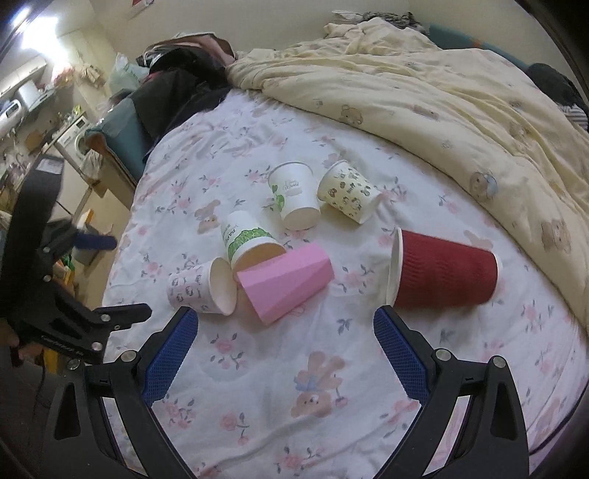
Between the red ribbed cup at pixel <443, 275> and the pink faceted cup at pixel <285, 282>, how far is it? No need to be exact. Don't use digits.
one hundred fifty-eight millimetres
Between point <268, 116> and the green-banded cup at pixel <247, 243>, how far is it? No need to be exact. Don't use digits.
four hundred thirty-two millimetres
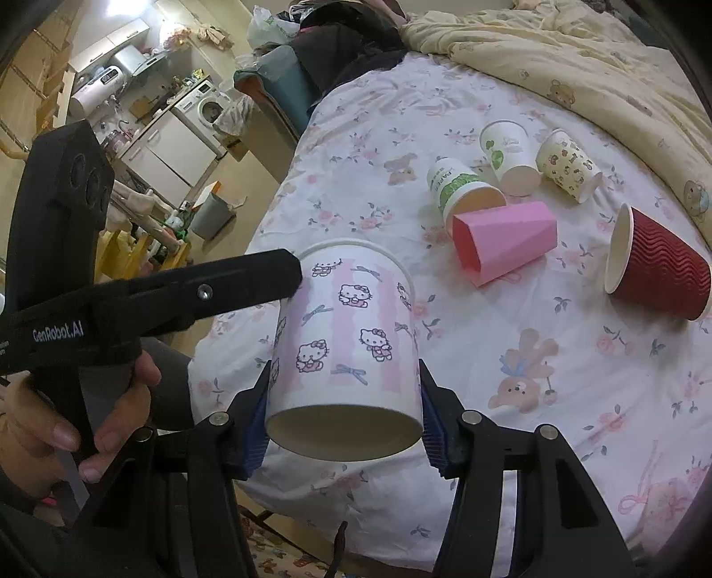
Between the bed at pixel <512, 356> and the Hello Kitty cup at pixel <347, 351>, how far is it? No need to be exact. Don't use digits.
one hundred eighty-five millimetres
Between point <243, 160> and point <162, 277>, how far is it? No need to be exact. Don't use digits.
two thousand three hundred twenty-nine millimetres
